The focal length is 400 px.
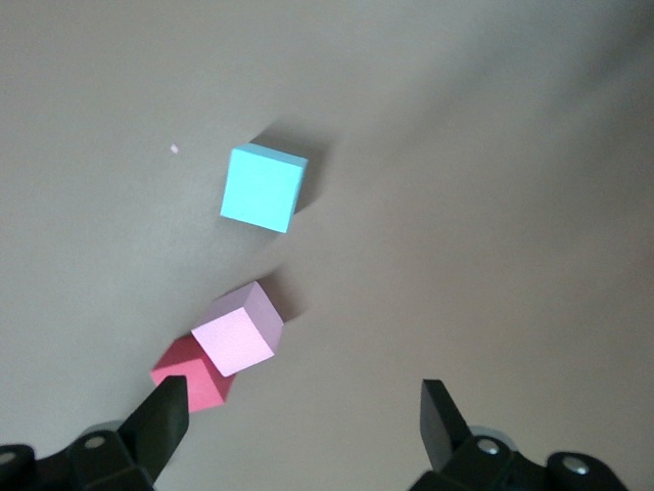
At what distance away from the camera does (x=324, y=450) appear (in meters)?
0.51

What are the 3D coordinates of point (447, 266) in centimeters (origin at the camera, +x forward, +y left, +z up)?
(41.5, -12.3, -1.7)

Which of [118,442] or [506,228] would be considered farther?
[506,228]

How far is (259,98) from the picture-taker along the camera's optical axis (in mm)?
366

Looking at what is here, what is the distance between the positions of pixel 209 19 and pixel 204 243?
21.0 cm

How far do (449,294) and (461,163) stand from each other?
0.456ft

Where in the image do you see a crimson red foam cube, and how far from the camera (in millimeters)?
(195, 377), 404 millimeters

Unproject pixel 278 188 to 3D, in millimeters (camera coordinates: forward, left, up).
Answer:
(331, 43, 51)

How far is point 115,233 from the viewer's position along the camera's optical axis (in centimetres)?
41.6

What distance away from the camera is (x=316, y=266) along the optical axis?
420mm

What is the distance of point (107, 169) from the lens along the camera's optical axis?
392 millimetres

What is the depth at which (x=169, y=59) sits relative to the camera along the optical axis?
357 mm

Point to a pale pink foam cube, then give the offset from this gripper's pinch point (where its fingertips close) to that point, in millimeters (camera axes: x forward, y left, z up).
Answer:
(240, 329), offset (213, 75, -14)

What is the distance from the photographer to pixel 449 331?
0.44 meters

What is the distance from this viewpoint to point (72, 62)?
360 mm

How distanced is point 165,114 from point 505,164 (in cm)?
32.8

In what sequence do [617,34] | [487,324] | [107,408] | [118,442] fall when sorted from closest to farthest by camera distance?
[118,442] → [617,34] → [487,324] → [107,408]

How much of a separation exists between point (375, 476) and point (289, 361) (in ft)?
0.68

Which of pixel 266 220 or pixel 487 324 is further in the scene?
pixel 487 324
